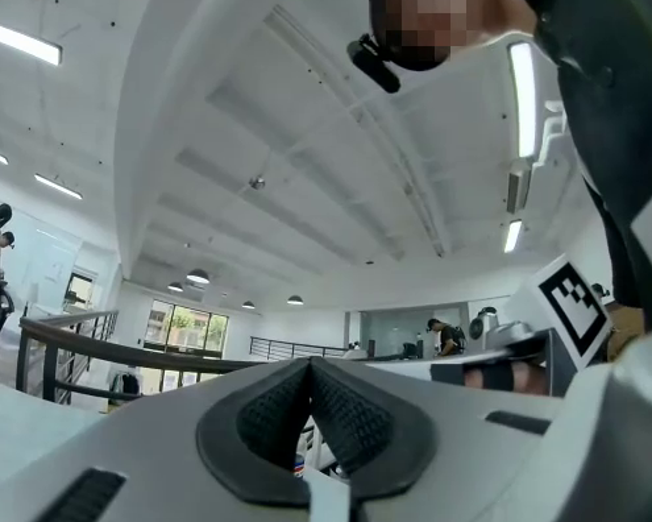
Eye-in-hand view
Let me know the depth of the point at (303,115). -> 2.10 metres.
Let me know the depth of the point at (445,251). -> 4.75 metres.
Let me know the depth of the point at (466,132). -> 1.96 metres.
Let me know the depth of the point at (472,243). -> 4.53 metres.
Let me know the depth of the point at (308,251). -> 5.64 metres.
